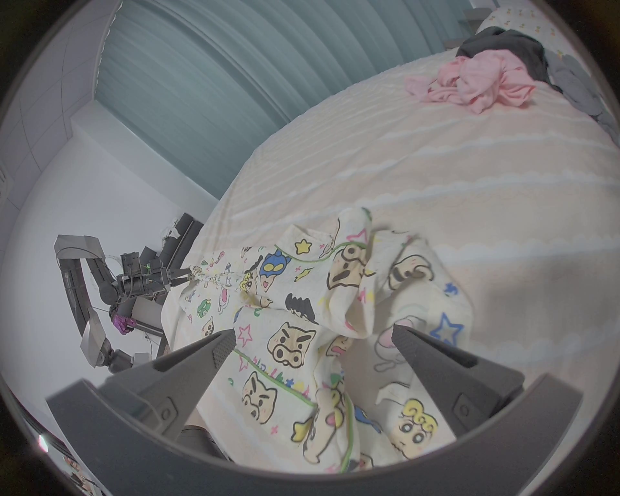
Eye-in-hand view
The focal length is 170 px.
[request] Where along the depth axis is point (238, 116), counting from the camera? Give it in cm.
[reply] 117.5 cm
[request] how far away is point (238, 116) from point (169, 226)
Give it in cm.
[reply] 162.3 cm
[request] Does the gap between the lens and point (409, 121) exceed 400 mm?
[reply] no
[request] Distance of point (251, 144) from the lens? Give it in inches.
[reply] 56.3 in
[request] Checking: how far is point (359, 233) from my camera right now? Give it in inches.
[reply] 5.1 in
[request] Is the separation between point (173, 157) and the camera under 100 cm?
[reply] no
